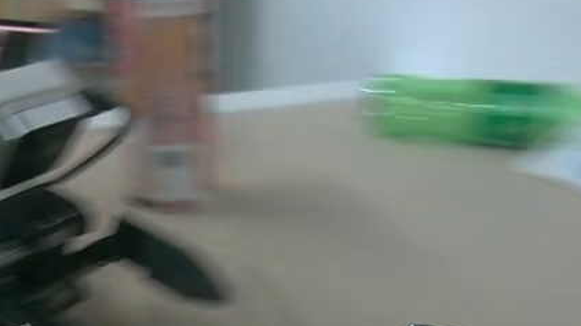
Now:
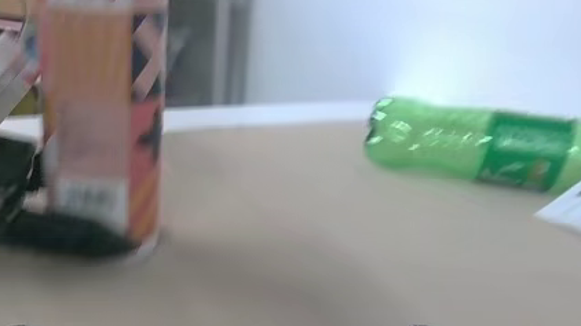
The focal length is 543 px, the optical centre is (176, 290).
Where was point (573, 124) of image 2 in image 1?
[560, 88]
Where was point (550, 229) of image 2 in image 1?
[539, 182]
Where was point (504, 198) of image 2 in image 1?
[500, 159]
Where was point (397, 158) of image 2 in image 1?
[403, 130]
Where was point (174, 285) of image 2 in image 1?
[218, 244]
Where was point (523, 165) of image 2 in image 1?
[517, 128]
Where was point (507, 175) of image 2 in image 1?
[503, 138]
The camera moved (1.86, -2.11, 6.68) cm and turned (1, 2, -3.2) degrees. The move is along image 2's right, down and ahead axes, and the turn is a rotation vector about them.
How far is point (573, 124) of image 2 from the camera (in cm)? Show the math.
Match in image 1: (560, 88)
Lens distortion: too large to triangulate
Depth by eye ~ 44.4 cm
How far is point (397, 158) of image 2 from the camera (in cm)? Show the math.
Match in image 1: (403, 130)
Lens distortion: small
Without the rotation = (403, 130) rotated by (-1, -2, 3.2) degrees = (388, 155)
Disparity in x = 388 - 397 = -9 px, too small to triangulate
Depth by eye ~ 50.6 cm
